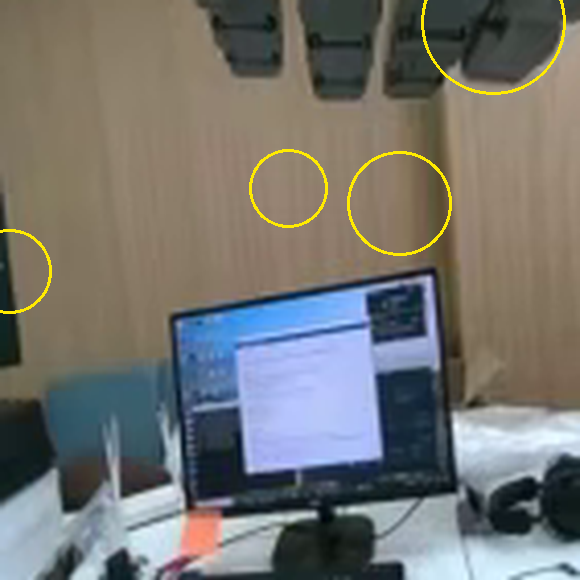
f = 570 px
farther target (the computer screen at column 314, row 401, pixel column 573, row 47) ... Pixel column 573, row 47.
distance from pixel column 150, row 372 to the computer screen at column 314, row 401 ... 163.9 cm.
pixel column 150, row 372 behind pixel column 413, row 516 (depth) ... 140.6 cm.
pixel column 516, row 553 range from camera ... 99.8 cm.
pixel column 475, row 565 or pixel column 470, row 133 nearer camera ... Pixel column 475, row 565.
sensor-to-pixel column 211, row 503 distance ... 113.9 cm.
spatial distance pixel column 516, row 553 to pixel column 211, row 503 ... 58.9 cm.
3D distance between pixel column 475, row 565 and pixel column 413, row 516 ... 20.4 cm.
